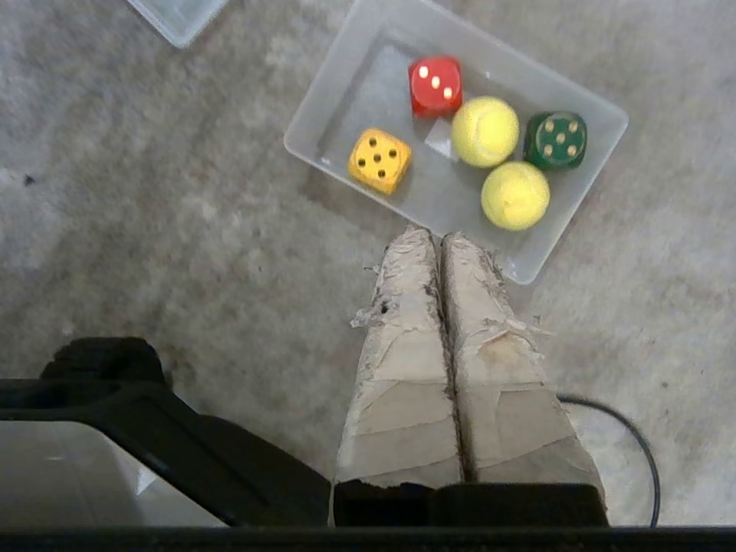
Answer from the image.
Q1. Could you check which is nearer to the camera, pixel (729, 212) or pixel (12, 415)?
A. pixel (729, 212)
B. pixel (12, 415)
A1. B

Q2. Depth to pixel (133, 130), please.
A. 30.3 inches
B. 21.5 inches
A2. B

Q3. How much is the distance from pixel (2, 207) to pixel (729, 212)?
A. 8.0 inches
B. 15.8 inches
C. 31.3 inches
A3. C

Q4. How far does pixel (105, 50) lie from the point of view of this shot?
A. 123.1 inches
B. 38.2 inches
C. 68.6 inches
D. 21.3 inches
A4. D

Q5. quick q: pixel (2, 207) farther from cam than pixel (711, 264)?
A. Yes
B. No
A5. A

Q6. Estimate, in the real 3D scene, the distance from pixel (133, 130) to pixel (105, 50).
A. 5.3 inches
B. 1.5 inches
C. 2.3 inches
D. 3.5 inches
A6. D

